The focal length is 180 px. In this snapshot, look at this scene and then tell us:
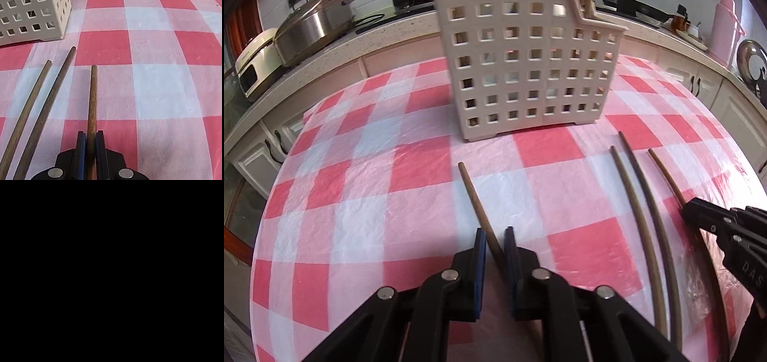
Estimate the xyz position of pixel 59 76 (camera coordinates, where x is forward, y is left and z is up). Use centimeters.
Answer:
(16.7, 4.7, 1.2)

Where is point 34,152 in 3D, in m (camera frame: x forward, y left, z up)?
(0.125, 0.057, -0.048)

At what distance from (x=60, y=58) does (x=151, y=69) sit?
0.09m

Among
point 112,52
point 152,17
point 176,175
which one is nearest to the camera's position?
point 176,175

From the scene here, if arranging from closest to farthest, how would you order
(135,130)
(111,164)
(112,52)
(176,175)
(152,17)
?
(111,164)
(176,175)
(135,130)
(112,52)
(152,17)

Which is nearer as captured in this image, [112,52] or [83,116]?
[83,116]

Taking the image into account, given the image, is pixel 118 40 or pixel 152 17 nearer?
pixel 118 40

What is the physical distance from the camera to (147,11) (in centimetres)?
23.4

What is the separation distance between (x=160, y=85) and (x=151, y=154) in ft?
0.20

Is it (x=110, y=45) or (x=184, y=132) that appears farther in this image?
(x=110, y=45)

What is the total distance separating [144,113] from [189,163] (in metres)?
0.05

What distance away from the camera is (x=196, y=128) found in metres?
0.13

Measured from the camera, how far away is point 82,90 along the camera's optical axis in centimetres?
15.8

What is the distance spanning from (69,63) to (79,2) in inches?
5.43

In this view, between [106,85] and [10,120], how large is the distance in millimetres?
91

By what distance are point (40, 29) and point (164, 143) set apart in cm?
16.9

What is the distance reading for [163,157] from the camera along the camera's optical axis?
0.12 meters

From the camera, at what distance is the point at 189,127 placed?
0.13 meters

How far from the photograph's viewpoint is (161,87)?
158 millimetres

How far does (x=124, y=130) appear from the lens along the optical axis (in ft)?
0.44

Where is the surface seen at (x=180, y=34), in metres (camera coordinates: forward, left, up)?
(0.202, -0.083, 0.066)

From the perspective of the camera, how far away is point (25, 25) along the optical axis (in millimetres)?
180

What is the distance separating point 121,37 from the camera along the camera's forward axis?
7.89 inches
